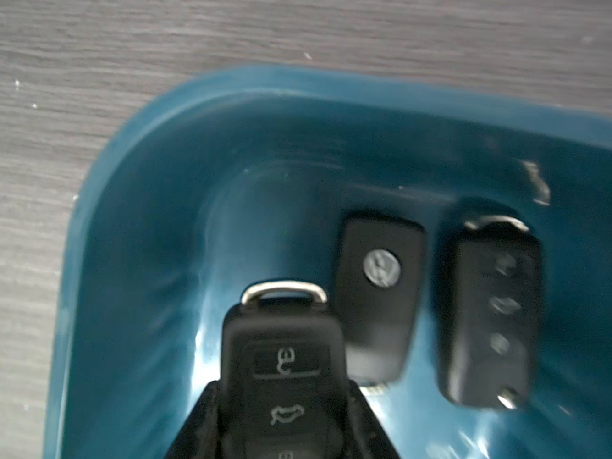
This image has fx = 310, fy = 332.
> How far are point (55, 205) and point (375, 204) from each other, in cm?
15.1
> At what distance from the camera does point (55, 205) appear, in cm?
14.4
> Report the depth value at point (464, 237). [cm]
11.4
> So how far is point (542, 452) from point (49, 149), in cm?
24.2
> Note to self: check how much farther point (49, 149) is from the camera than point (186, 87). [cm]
7.7
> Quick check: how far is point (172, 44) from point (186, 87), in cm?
8.8
